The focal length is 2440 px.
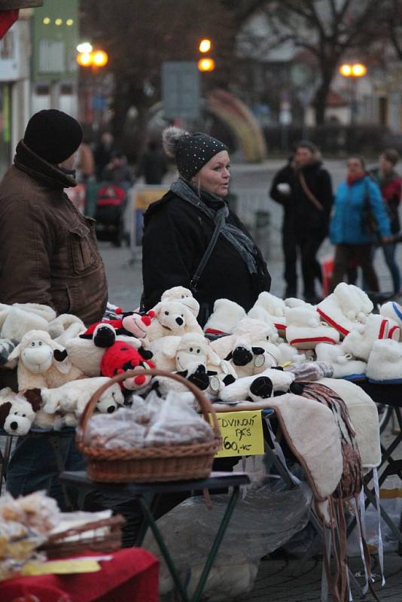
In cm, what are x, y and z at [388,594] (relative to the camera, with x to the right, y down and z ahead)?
(76, 118, 986)

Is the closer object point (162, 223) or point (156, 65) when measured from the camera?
point (162, 223)

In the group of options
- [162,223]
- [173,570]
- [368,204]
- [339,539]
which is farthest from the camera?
[368,204]

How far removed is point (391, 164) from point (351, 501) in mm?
18615

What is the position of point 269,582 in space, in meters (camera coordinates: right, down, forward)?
(0.29, 1.18, 10.27)

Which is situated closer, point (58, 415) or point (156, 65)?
point (58, 415)

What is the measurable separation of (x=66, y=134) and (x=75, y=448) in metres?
1.25

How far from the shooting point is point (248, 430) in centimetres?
866

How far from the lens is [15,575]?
628 cm

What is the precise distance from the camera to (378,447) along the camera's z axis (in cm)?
953

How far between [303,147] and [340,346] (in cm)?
1648

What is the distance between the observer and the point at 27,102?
130 ft

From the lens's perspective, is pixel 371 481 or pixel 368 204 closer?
pixel 371 481

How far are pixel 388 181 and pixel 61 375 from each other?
63.3 feet

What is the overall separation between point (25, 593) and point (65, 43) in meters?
31.6

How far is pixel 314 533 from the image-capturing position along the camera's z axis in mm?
11035

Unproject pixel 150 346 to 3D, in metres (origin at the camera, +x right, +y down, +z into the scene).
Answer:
(-0.19, 0.17, 9.14)

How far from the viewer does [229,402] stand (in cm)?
889

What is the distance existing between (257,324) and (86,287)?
2.34ft

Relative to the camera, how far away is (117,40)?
235ft

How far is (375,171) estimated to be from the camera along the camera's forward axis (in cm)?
2788

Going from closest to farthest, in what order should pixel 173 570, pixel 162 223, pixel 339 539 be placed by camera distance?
pixel 173 570 → pixel 339 539 → pixel 162 223

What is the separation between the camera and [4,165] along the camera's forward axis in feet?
121
